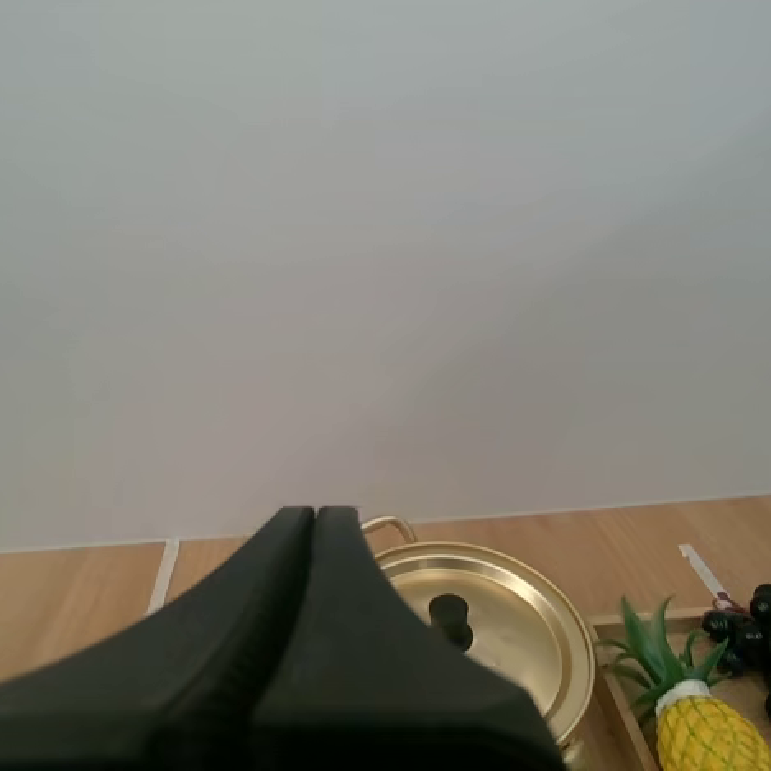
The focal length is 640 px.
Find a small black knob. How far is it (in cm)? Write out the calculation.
Location: (449, 610)
Opposite edges: (435, 599), (472, 636)
Apparent size = √((472 - 435)² + (636 - 599)²) = 52 px
Physical size ≈ 2.8 cm
Depth = focal length · physical size / apparent size = 640 · 2.8 / 52 = 34.5 cm
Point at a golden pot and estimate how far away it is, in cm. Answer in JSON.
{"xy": [530, 635], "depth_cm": 36.0}
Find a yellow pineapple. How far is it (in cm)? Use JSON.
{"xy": [701, 737], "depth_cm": 32.0}
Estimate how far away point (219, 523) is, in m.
0.584
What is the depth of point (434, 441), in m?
0.556
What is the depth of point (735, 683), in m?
0.398
